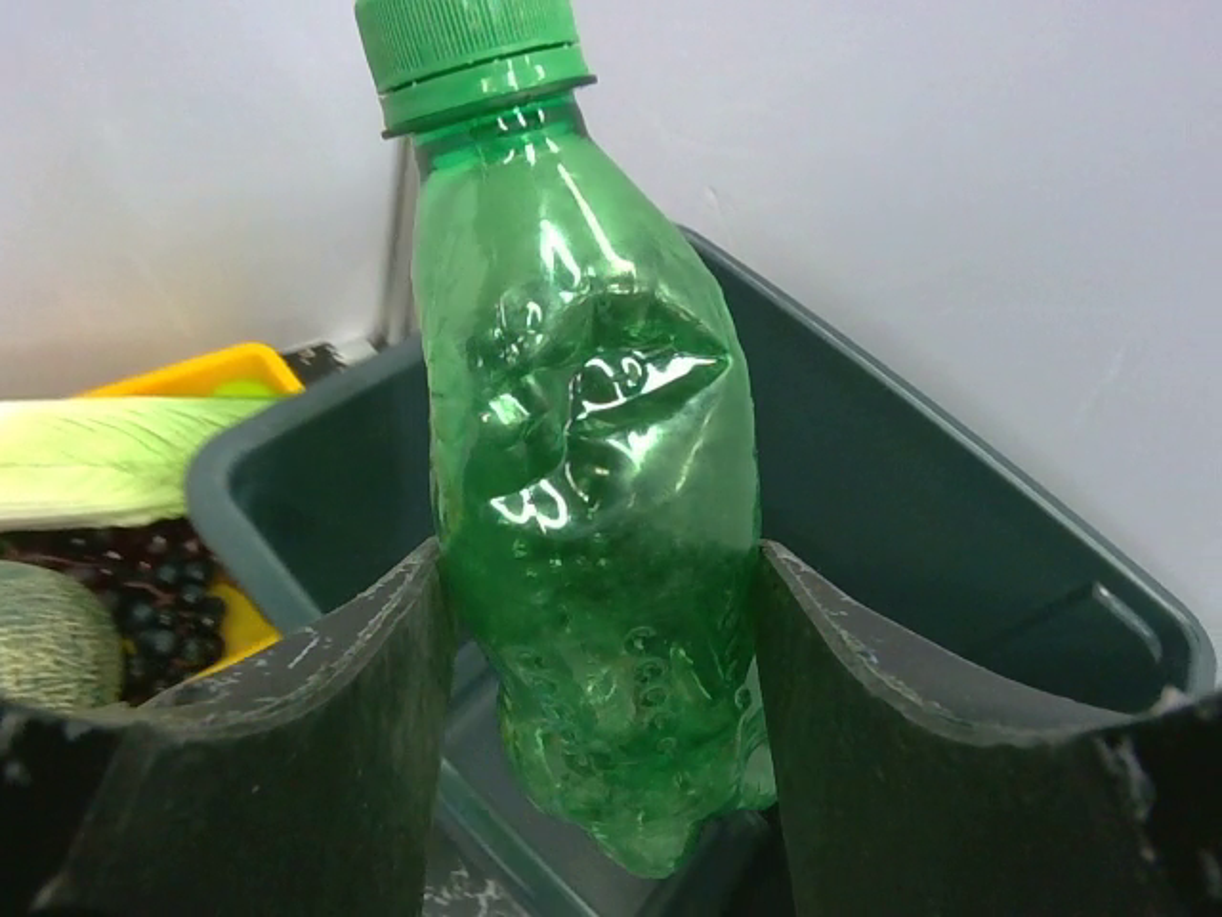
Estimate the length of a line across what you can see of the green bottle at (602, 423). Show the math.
True size: about 5.5 cm
Edges: (431, 451), (753, 400)
Apparent size = sqrt((753 - 431)^2 + (451 - 400)^2) = 326 px
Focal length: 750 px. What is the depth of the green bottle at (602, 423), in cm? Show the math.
Distance = focal length * true size / apparent size = 750 * 5.5 / 326 = 12.7 cm
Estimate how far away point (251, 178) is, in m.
0.525
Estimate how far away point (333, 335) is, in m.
0.702
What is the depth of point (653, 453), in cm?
11.8
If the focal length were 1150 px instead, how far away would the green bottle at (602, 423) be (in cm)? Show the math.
Distance = focal length * true size / apparent size = 1150 * 5.5 / 326 = 19.4 cm
